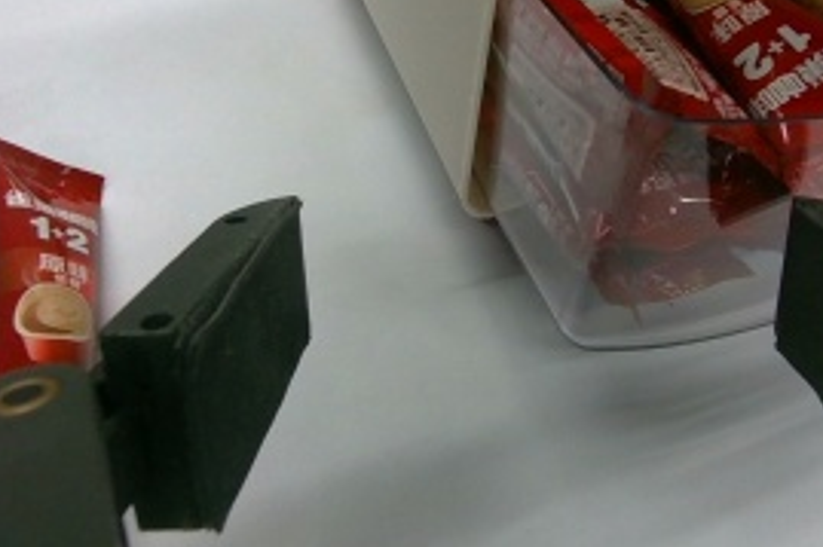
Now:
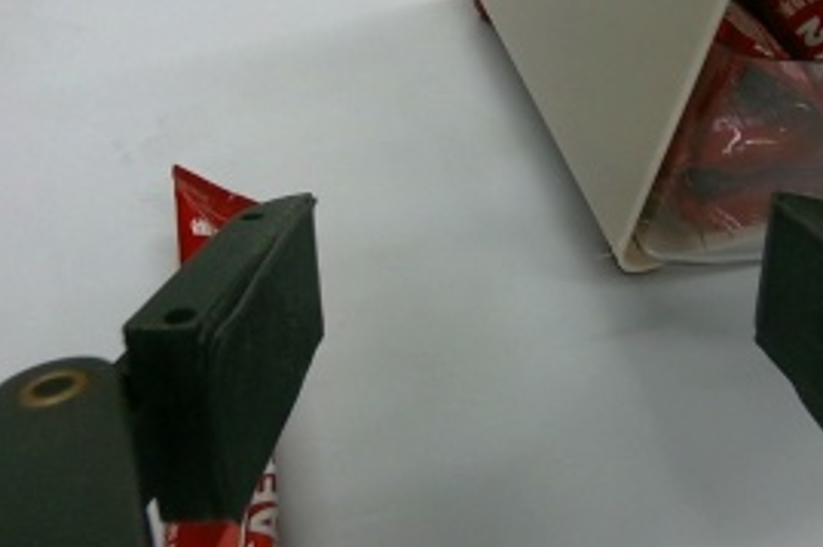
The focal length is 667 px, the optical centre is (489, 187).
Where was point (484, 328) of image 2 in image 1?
[336, 288]
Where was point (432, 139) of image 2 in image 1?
[294, 104]
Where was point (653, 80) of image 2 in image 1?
[464, 15]
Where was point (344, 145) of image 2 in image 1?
[199, 114]
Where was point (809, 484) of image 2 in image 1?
[658, 417]
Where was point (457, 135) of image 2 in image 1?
[320, 100]
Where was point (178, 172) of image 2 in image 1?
out of view
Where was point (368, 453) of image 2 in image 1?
hidden
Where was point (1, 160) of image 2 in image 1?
out of view
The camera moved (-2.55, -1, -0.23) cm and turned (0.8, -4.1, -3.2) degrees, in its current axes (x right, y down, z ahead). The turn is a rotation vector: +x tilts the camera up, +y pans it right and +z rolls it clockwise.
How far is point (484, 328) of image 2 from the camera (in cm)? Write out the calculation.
Match in image 1: (336, 288)
Lens distortion: small
Corrected for the turn = (336, 288) rotated by (-0.8, 4.1, 3.2) degrees = (380, 289)
Shift in x = 380 - 484 = -104 px
Pixels from centre = 380 - 489 = -109 px
Depth = (focal length · move right - pixels from centre · move ahead) / shift = (667 · (-2.55) - (-109) · (-0.23)) / (-104) = (-1700.85 - 25.07) / (-104) = -1725.92 / (-104) = 16.6 cm
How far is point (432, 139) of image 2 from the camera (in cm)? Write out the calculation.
Match in image 1: (294, 104)
Lens distortion: small
Corrected for the turn = (294, 104) rotated by (-0.8, 4.1, 3.2) degrees = (350, 106)
Shift in x = 350 - 432 = -82 px
Pixels from centre = 350 - 489 = -139 px
Depth = (focal length · move right - pixels from centre · move ahead) / shift = (667 · (-2.55) - (-139) · (-0.23)) / (-82) = (-1700.85 - 31.97) / (-82) = -1732.82 / (-82) = 21.1 cm
